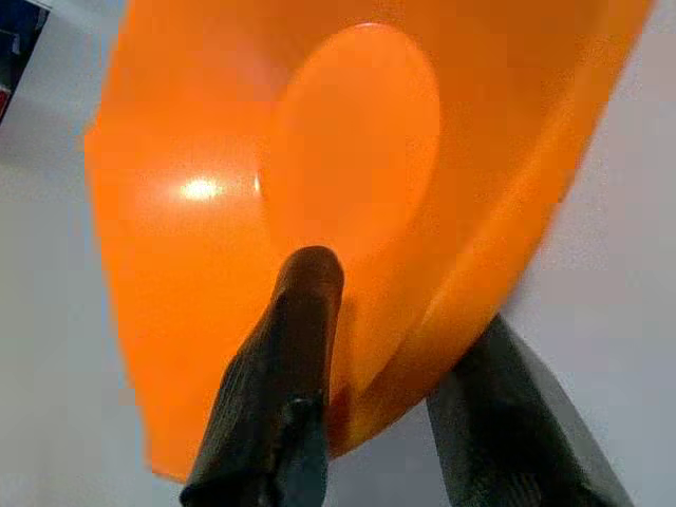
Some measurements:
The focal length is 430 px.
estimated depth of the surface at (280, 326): 6.7 cm
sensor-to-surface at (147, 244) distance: 18.9 cm
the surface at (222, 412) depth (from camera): 6.3 cm
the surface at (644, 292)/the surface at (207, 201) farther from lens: the surface at (207, 201)
